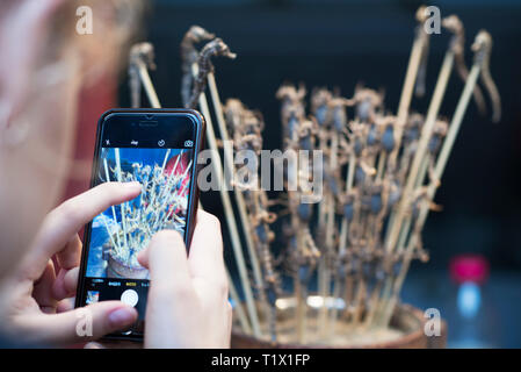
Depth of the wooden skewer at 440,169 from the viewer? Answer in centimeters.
Estimated at 58.1 centimeters.
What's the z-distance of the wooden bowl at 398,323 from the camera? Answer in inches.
Approximately 23.1 inches.
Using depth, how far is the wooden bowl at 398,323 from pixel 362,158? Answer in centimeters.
I'd say 13.4 centimeters.
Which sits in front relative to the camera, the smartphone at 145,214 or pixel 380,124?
Should be the smartphone at 145,214.
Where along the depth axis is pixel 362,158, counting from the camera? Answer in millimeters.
Depth: 569 millimeters.
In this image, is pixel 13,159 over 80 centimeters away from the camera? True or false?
false
